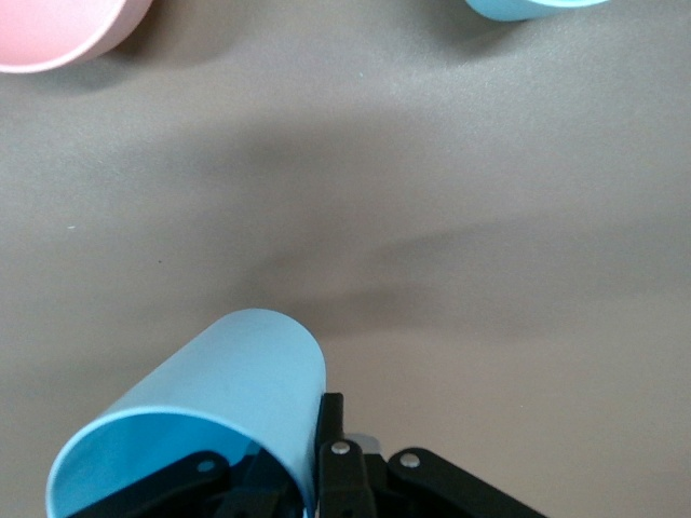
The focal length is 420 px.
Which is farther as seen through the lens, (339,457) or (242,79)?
(242,79)

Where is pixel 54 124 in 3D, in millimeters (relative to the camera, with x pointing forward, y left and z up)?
(241, 171, 79)

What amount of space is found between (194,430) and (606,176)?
239 millimetres

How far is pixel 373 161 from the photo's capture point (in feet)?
0.764

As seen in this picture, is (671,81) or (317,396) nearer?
(317,396)

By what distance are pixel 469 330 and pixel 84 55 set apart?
24.5 centimetres

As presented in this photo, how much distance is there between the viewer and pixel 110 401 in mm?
307

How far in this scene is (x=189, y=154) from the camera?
9.47 inches

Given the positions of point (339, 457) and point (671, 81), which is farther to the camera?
point (671, 81)

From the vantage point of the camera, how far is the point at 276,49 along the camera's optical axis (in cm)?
21.7

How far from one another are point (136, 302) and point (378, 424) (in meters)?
0.185

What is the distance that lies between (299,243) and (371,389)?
0.112 m

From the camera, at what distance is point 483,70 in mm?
213

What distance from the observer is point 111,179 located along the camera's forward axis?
249mm

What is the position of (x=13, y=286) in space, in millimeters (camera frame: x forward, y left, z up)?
(281, 227, -18)

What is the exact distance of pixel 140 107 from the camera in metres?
0.233

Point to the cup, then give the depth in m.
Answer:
(206,433), 0.169 m

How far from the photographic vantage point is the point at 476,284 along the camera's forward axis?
0.825 feet
